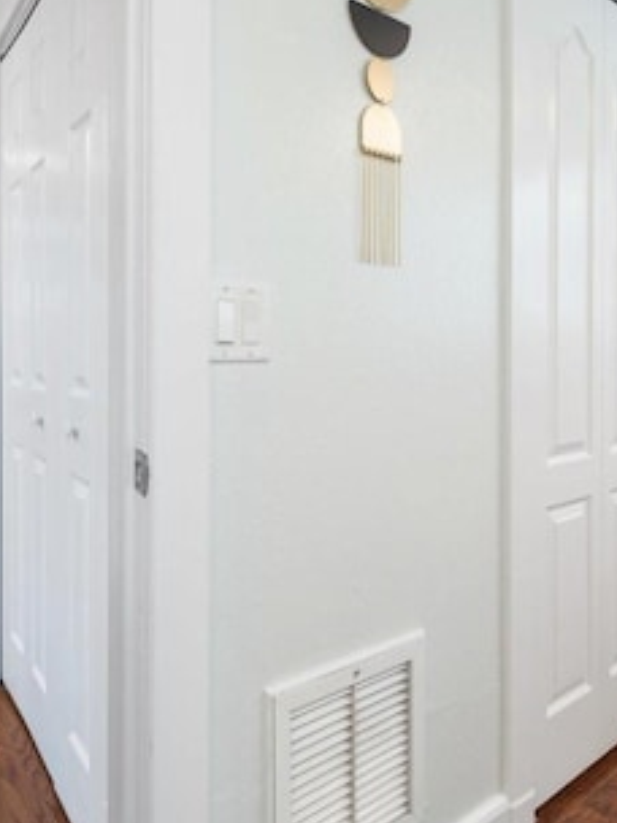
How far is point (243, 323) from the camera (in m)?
0.997
